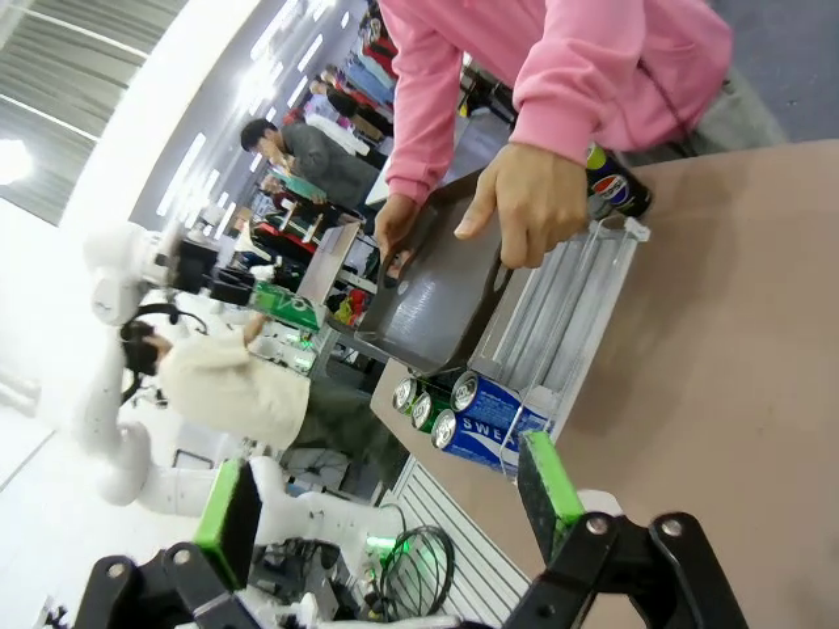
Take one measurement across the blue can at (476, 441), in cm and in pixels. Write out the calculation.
Physical size ≈ 5.1 cm
Opposite edges: (470, 460), (484, 421)
Size in the image = √((484 − 470)² + (460 − 421)²) = 41 px
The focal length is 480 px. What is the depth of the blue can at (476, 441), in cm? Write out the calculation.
Distance = focal length × physical size ÷ size in the image = 480 × 5.1 ÷ 41 = 59.7 cm
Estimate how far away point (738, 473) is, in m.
0.354
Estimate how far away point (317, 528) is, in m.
0.991
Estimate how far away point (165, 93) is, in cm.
388.8
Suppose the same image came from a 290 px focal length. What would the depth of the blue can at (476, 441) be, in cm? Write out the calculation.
Distance = focal length × physical size ÷ size in the image = 290 × 5.1 ÷ 41 = 36.1 cm
